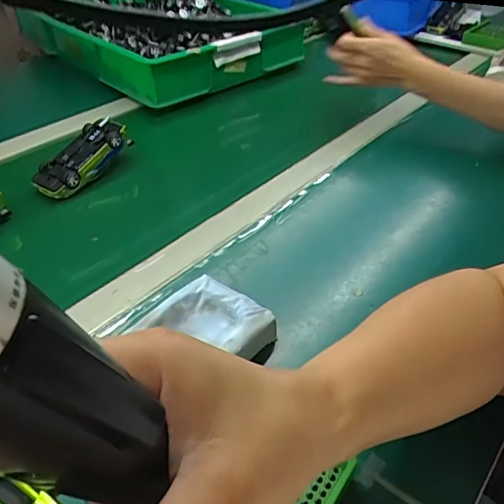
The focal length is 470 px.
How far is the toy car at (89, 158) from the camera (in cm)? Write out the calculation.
Edges: (43, 194), (121, 123)
True size ≈ 13.0 cm
Apparent size = √((121 - 43)² + (194 - 123)²) = 105 px
Distance from the camera = focal length · true size / apparent size = 470 · 13.0 / 105 = 58.2 cm
